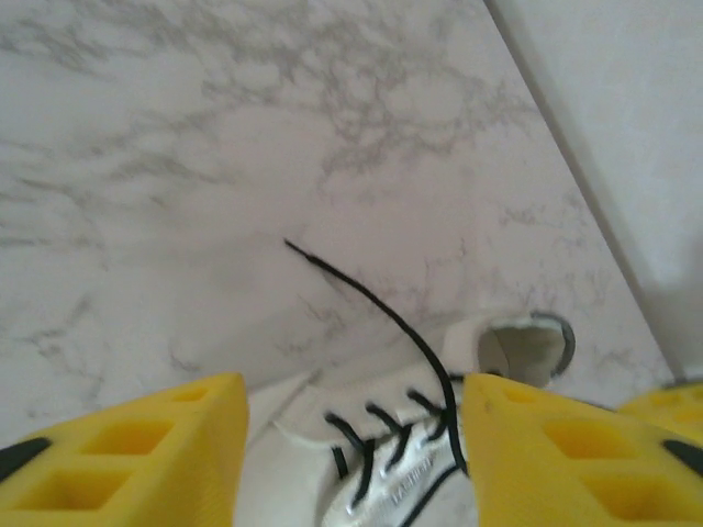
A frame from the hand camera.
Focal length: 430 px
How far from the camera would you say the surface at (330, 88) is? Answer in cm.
It's 32.8 cm away.
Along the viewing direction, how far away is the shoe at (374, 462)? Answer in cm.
Estimated at 17.5 cm.
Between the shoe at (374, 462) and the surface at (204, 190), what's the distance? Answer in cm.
I'd say 16.5 cm.
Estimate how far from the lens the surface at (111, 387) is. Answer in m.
The depth is 0.183 m.
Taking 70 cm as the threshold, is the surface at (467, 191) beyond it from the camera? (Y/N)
N
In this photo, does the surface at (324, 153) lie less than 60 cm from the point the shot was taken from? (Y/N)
Y
